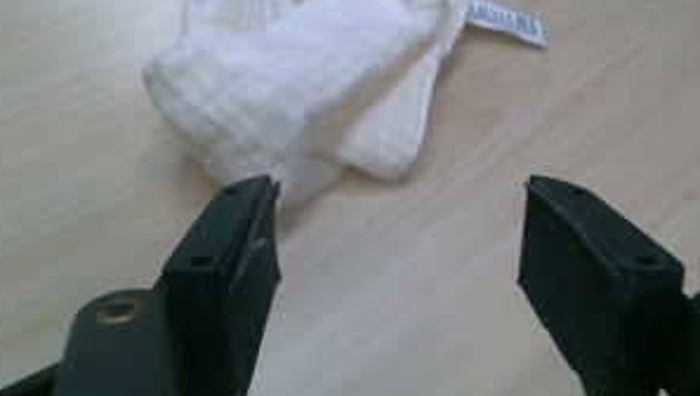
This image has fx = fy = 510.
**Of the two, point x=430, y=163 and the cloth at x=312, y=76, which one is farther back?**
Point x=430, y=163 sits farther back.

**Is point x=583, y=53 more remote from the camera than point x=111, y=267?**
yes

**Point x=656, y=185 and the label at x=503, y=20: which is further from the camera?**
It would be the label at x=503, y=20.

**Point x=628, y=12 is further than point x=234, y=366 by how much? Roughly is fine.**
Approximately 241mm.

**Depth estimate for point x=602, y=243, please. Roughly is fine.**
It's 75mm away.

